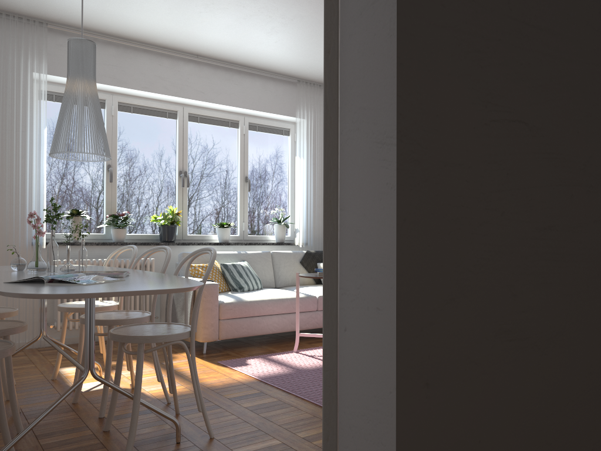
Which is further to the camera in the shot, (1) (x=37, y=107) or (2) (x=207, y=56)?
(2) (x=207, y=56)

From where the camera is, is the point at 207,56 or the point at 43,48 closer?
the point at 43,48

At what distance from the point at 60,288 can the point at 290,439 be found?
1.28m

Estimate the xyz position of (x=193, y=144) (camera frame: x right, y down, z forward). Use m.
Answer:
(-1.19, -1.00, 5.79)

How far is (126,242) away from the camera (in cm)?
506

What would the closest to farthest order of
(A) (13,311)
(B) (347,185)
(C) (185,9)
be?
(B) (347,185)
(A) (13,311)
(C) (185,9)

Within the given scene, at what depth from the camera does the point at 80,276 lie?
2277 mm

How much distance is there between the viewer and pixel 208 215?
5.89 meters

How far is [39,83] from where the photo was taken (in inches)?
180

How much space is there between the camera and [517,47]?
73cm

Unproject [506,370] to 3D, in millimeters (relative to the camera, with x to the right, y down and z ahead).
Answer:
(281, 186, 709)

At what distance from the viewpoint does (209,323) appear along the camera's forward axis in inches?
172

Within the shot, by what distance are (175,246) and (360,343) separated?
4944 millimetres

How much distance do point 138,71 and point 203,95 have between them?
0.71 m

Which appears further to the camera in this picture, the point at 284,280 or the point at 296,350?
the point at 284,280

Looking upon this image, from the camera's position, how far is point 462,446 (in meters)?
0.65

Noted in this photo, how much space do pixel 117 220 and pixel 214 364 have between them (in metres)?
1.90

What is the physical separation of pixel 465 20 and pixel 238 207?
551 centimetres

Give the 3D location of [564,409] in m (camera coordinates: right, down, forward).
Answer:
(0.40, 0.27, 0.80)

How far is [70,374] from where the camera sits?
3683 mm

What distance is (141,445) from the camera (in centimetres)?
242

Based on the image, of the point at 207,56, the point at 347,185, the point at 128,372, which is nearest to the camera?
the point at 347,185

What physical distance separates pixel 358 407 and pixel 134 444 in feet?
6.98
